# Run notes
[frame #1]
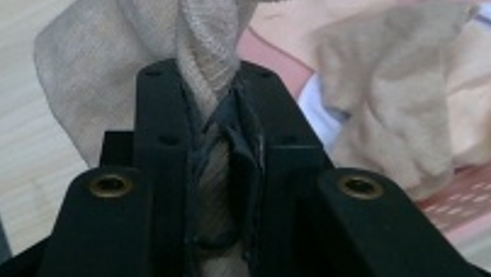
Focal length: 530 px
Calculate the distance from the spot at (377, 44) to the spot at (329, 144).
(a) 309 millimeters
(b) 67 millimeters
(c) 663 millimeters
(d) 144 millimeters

b

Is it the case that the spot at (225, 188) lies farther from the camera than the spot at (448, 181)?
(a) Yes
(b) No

b

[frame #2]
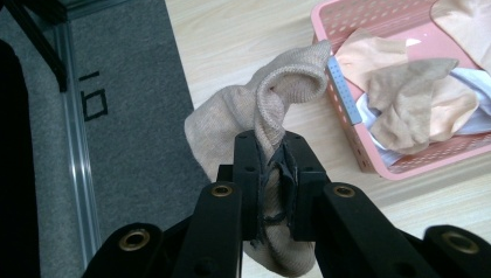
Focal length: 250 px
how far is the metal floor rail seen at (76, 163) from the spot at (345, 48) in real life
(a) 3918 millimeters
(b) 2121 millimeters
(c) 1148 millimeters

c

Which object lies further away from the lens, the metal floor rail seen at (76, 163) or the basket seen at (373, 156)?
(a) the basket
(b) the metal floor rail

b

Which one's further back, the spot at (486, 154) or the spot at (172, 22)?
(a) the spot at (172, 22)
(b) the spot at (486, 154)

a

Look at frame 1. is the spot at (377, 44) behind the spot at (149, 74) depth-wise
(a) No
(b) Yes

b

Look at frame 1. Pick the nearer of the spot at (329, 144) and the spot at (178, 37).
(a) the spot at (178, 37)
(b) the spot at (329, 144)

a

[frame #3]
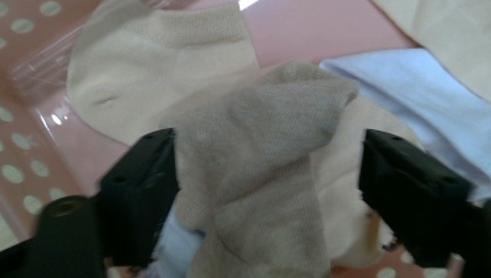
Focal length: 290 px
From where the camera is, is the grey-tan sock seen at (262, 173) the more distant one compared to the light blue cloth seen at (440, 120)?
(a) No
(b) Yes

a

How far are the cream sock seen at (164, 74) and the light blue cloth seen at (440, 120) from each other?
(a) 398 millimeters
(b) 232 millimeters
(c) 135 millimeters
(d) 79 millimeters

c

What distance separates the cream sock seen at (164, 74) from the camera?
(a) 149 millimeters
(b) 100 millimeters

a

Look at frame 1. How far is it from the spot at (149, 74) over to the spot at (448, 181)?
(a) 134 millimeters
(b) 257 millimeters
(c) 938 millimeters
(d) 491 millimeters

b

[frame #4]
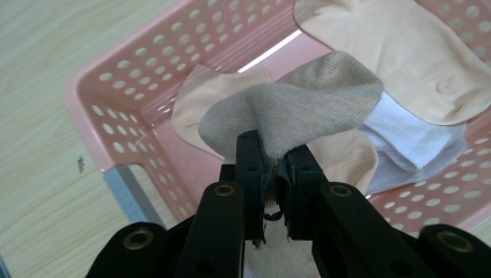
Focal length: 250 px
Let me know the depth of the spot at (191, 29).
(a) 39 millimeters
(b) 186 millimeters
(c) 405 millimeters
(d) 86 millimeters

b

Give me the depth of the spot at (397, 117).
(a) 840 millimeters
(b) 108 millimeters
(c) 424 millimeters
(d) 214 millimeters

d

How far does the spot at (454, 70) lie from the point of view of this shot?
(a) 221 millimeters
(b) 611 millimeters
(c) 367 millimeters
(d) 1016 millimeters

a

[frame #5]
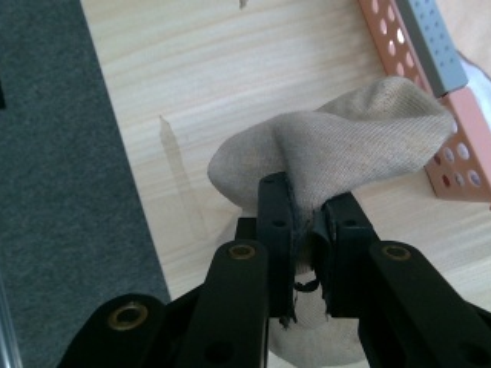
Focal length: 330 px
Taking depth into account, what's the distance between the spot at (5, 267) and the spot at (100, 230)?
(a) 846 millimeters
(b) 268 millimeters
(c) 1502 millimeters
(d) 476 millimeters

b

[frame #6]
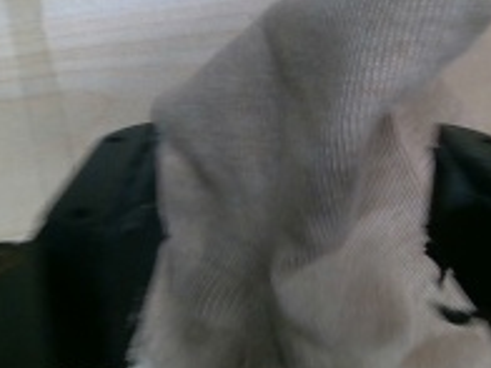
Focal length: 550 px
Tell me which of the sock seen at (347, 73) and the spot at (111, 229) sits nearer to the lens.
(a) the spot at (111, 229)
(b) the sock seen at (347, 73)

a

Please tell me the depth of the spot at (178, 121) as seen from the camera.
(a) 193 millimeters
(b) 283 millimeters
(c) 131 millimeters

c

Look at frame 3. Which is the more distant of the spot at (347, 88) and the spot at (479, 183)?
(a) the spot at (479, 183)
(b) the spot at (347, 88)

a

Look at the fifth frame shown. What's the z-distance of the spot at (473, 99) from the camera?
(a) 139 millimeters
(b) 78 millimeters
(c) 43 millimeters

a

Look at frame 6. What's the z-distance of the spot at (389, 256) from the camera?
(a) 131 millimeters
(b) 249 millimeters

a

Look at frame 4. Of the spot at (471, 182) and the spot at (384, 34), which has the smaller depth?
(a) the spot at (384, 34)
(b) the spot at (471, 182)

b

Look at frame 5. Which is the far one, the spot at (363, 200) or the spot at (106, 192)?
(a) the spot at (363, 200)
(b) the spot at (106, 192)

b

